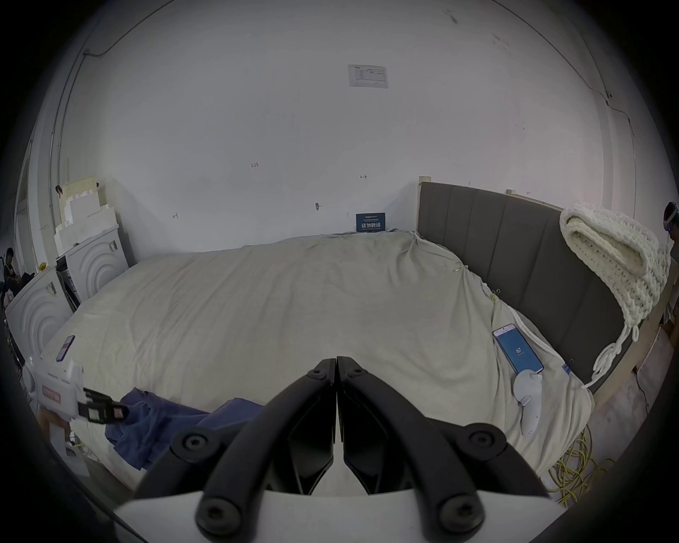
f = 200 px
The actual distance between the point at (485, 247) and the point at (271, 114) is close to 47.2 in.
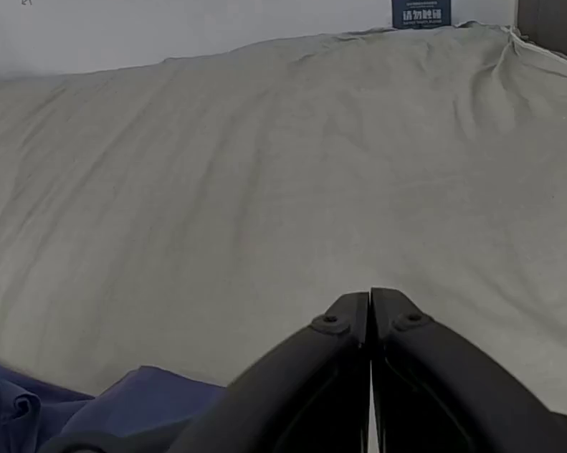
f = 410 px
The actual distance between the point at (363, 207) and the point at (225, 164) is close to 9.0 in.
